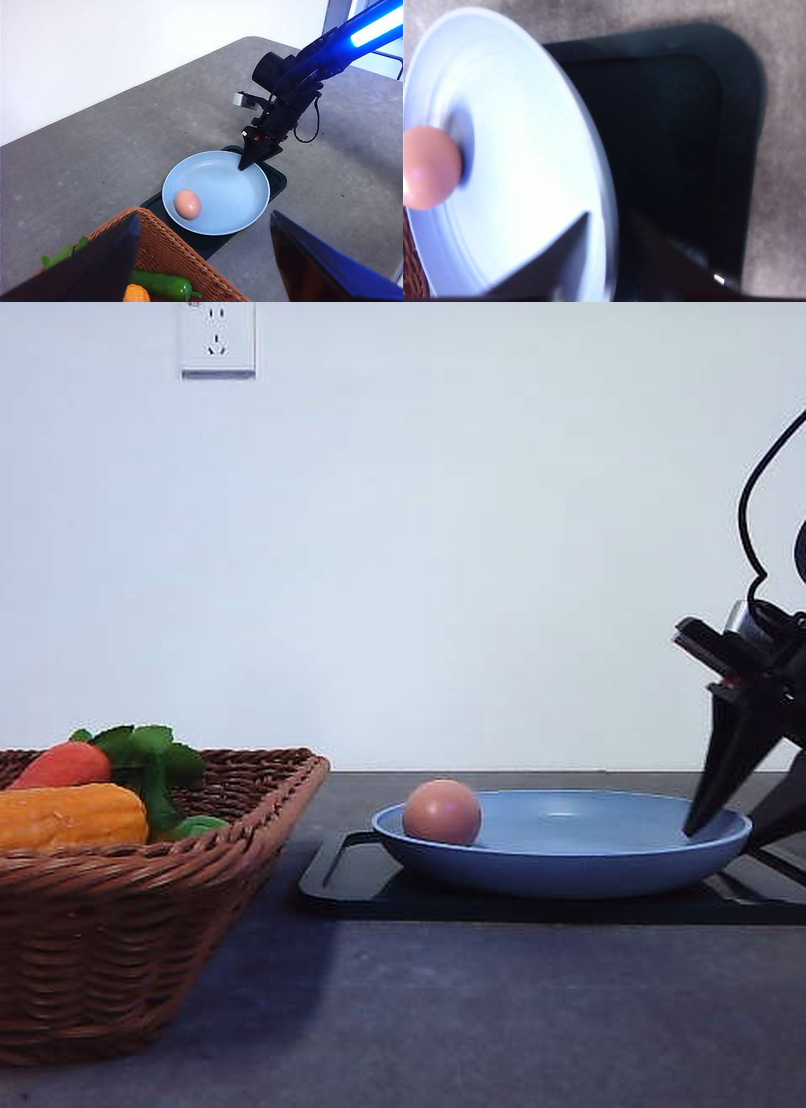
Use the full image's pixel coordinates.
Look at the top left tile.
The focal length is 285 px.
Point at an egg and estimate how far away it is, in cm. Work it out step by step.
Position in the image: (187, 204)
Opposite edges: (177, 193), (198, 214)
Size in the image = √((198 − 177)² + (214 − 193)²) = 30 px
Actual size ≈ 5.5 cm
Distance = focal length × actual size / size in the image = 285 × 5.5 / 30 = 52.2 cm
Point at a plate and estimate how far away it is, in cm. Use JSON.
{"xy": [233, 189], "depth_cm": 57.0}
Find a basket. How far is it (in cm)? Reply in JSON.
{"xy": [164, 246], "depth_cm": 44.2}
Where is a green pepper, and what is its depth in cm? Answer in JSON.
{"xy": [160, 285], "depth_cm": 39.7}
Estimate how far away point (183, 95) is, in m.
0.854
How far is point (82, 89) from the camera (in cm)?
79.1
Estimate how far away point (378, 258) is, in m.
0.461
